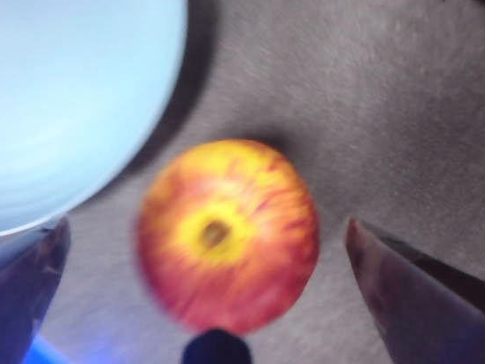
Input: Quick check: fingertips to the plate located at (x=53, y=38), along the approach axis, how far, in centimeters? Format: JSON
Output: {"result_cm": 9.4}
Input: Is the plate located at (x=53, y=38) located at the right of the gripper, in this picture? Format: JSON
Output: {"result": false}
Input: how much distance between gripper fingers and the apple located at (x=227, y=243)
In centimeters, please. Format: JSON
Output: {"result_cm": 0.9}
